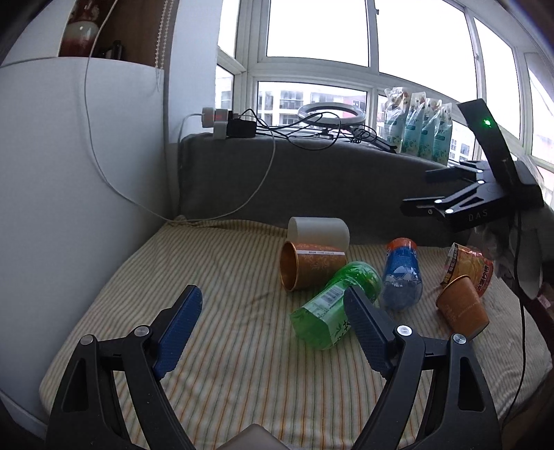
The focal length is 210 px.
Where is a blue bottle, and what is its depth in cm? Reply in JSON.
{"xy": [402, 285], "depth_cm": 23.9}
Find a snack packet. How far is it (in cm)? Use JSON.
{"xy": [414, 119], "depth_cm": 48.2}
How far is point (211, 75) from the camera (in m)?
0.58
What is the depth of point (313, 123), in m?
0.62
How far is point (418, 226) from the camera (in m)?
0.44
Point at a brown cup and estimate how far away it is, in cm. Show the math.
Position in the image: (304, 264)
Edges: (310, 286), (315, 244)
Apparent span = sqrt((315 - 310)^2 + (286 - 244)^2) = 42 px
Physical span ≈ 5.8 cm
Distance from the camera = focal length * physical span / apparent span = 210 * 5.8 / 42 = 29.0 cm
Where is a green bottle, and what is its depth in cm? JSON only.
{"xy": [320, 322], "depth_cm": 19.3}
